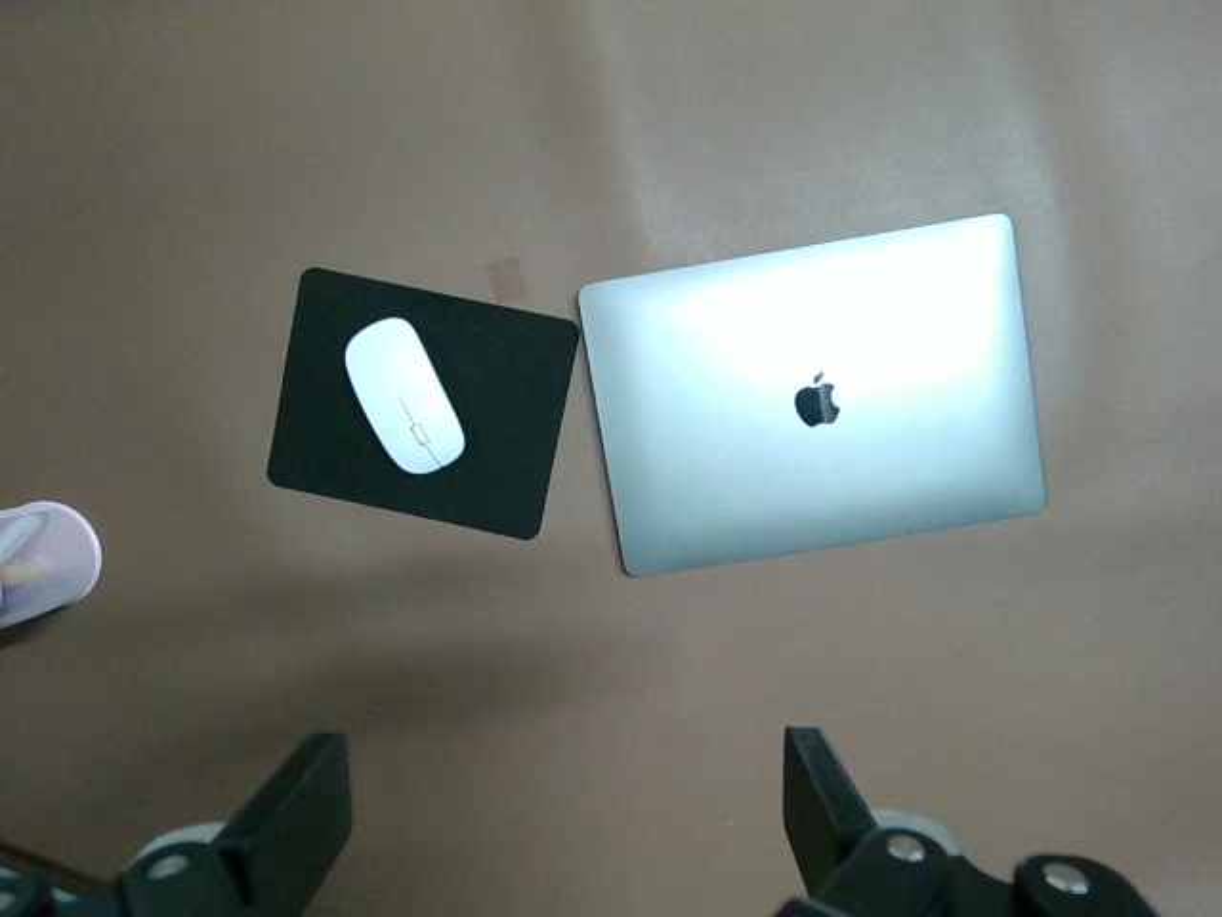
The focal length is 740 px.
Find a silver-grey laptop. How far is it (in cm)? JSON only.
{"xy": [821, 396], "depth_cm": 52.1}
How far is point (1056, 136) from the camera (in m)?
0.503
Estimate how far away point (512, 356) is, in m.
0.532
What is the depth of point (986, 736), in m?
0.545
